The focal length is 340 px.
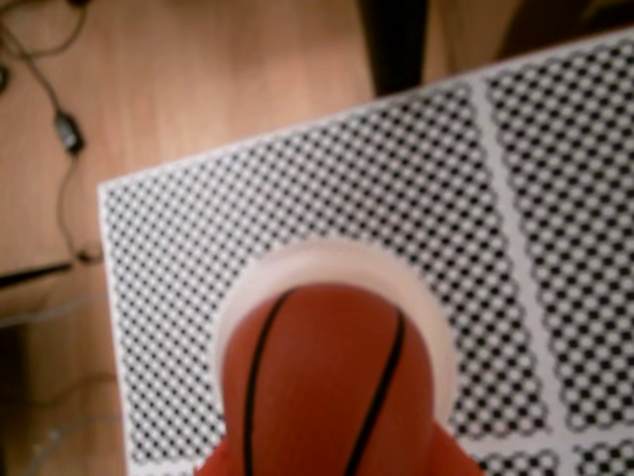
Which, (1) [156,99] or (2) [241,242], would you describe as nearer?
(2) [241,242]

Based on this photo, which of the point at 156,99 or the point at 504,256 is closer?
the point at 504,256

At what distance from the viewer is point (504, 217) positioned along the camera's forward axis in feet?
0.68

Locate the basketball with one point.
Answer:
(327,388)

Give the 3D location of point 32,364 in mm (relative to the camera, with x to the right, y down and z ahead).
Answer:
(-714, 307, 860)

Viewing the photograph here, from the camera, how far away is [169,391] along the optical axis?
254 millimetres

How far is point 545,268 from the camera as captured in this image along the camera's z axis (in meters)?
0.20

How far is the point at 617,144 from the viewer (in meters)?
0.20

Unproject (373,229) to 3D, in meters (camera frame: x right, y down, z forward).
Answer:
(0.039, -0.009, 0.225)

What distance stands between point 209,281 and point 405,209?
14.8 centimetres

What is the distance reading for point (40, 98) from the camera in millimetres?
916

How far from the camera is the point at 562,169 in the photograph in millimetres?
203

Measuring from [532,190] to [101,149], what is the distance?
37.14 inches

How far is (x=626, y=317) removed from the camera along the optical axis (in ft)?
0.62

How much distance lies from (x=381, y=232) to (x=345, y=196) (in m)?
0.04

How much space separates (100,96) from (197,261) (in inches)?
33.38

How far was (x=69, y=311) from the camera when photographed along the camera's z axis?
0.84 meters

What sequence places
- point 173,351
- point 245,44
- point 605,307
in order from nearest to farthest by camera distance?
point 605,307 → point 173,351 → point 245,44
